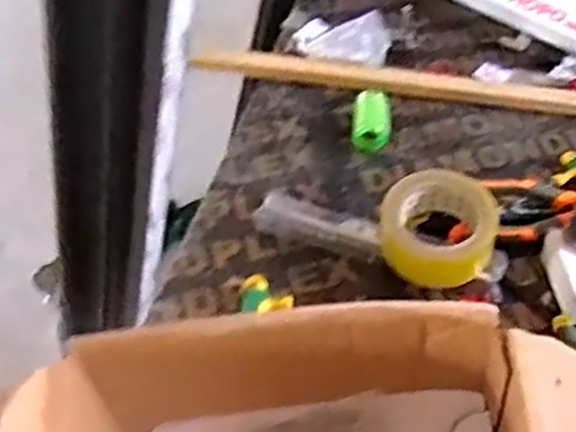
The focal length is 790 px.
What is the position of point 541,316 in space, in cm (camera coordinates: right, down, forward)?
(24.7, 9.8, 73.4)

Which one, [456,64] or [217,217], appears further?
[456,64]

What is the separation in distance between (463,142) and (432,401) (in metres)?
0.39

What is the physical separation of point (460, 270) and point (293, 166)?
0.826 feet

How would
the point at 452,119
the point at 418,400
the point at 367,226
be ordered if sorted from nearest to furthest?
the point at 418,400 < the point at 367,226 < the point at 452,119

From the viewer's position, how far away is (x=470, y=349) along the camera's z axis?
532 millimetres

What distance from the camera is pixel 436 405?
1.999 ft

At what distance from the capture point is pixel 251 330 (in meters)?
0.55

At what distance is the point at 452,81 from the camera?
92.7 cm

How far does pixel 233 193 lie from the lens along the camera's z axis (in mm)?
863

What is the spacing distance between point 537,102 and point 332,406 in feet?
1.68

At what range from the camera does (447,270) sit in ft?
2.43

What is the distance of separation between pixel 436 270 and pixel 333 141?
0.766ft

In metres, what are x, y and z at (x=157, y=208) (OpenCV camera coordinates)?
(-0.092, -0.004, 0.613)

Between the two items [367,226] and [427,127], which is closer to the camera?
[367,226]

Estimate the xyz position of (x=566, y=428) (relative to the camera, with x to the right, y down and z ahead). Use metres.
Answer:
(0.184, 0.141, 0.491)

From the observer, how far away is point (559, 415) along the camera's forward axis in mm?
494

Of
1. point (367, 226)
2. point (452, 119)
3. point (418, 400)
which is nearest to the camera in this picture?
point (418, 400)

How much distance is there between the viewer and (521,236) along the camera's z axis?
0.78m

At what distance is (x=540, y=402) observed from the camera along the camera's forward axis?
48.7 centimetres

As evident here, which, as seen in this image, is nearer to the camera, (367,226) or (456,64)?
(367,226)

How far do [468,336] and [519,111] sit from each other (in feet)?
1.58

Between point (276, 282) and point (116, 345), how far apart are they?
9.65 inches
